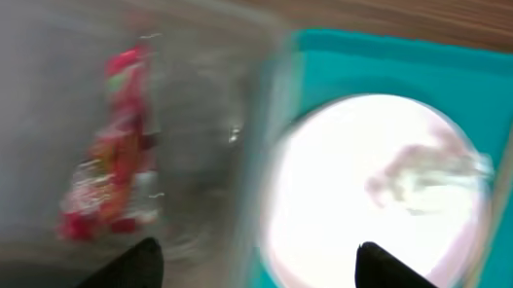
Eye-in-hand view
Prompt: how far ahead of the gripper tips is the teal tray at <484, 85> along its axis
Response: approx. 194 mm

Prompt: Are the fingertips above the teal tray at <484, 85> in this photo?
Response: no

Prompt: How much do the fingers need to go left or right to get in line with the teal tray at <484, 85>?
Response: right 193 mm

